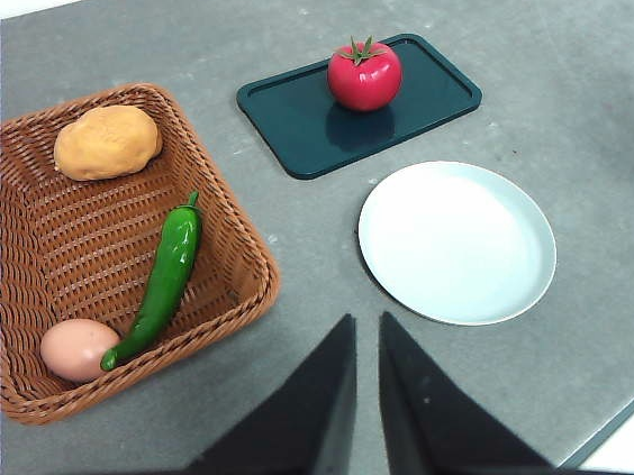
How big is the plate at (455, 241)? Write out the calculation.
Physical size ≈ 18.6 cm
Edges: (360, 243), (554, 243)
Apparent size = 554 - 360 = 194 px
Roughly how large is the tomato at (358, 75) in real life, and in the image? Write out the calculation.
Physical size ≈ 8.1 cm
Edges: (328, 81), (400, 68)
Apparent size = √((400 - 328)² + (81 - 68)²) = 73 px
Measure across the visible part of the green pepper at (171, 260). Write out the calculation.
Physical size ≈ 13.8 cm
Edges: (127, 358), (196, 208)
Apparent size = √((196 - 127)² + (358 - 208)²) = 165 px
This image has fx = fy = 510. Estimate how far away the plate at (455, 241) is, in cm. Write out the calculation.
Distance from the camera = focal length · physical size / apparent size = 510 · 18.6 / 194 = 48.9 cm
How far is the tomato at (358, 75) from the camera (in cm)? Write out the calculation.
Distance from the camera = focal length · physical size / apparent size = 510 · 8.1 / 73 = 56.6 cm
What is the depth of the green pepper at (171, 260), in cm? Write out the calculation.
Distance from the camera = focal length · physical size / apparent size = 510 · 13.8 / 165 = 42.7 cm
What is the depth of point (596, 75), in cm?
67.8
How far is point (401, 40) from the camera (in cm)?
68.9
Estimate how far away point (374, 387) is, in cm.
40.5
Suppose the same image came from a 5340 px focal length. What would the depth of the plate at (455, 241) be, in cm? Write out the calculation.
Distance from the camera = focal length · physical size / apparent size = 5340 · 18.6 / 194 = 512.0 cm
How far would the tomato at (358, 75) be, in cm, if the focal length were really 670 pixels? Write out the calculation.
Distance from the camera = focal length · physical size / apparent size = 670 · 8.1 / 73 = 74.3 cm
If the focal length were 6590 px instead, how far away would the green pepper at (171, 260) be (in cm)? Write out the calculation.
Distance from the camera = focal length · physical size / apparent size = 6590 · 13.8 / 165 = 551.2 cm
